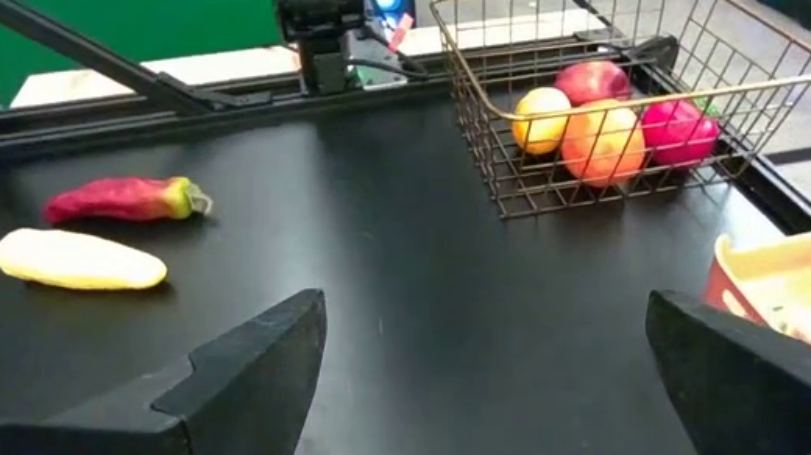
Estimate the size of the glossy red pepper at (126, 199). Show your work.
Actual size ≈ 12.8 cm
Edge pixels: (48, 202), (206, 196)
Size in the image = sqrt((206 - 48)^2 + (202 - 196)^2) = 158 px
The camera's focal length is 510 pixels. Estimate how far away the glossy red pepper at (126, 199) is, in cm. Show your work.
Depth = focal length * actual size / size in the image = 510 * 12.8 / 158 = 41.3 cm
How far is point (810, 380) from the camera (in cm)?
6.6
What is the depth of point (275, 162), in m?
0.499
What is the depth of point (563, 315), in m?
0.370
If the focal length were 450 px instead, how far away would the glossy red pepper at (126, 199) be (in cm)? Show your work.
Depth = focal length * actual size / size in the image = 450 * 12.8 / 158 = 36.5 cm
